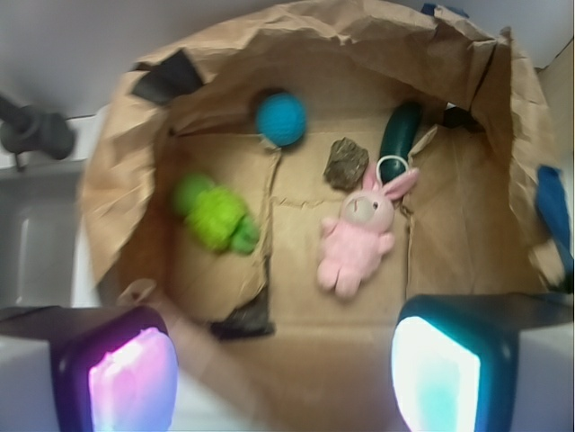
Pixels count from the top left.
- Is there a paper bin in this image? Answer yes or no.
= Yes
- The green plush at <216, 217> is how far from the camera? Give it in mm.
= 215
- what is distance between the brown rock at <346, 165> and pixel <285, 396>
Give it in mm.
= 179
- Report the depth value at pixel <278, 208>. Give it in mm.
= 243
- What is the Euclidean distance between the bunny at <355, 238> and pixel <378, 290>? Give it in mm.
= 51
